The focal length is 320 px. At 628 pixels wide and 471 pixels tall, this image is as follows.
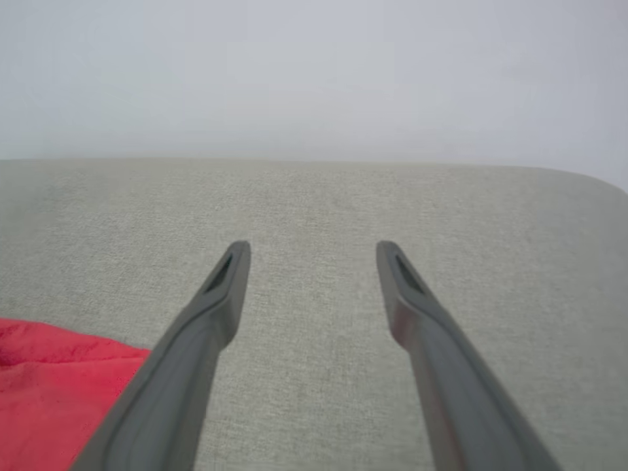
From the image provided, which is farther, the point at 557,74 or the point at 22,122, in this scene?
the point at 22,122

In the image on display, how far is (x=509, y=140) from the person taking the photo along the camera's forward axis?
0.52 metres

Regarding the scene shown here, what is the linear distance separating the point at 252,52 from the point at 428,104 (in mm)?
286

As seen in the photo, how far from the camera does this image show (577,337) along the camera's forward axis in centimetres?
22.8

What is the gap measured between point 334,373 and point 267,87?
1.513 feet

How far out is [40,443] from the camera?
165 mm

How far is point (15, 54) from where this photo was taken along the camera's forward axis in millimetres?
539

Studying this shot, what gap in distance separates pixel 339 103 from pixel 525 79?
0.28 meters

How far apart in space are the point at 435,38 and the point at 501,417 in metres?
0.51

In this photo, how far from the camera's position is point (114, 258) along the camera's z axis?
30.0cm

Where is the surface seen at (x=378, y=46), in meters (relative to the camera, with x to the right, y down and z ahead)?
(0.093, -0.275, 0.455)

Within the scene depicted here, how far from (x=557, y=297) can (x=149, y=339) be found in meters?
0.32

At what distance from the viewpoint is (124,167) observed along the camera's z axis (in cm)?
44.8

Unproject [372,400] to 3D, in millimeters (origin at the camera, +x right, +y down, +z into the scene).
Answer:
(37, 105, 203)

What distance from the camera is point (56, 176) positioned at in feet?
1.44

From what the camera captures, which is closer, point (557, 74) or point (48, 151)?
point (557, 74)

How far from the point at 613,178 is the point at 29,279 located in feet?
2.73

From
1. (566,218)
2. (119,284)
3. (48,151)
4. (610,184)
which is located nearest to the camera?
(119,284)

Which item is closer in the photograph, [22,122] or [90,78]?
[90,78]

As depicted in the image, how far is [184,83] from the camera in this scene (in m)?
0.53

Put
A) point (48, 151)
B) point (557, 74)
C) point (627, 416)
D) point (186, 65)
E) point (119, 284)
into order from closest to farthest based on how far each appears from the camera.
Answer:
point (627, 416)
point (119, 284)
point (557, 74)
point (186, 65)
point (48, 151)

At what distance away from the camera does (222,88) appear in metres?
0.53

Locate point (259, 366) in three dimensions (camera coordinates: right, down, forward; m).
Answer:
(-0.038, 0.090, 0.220)
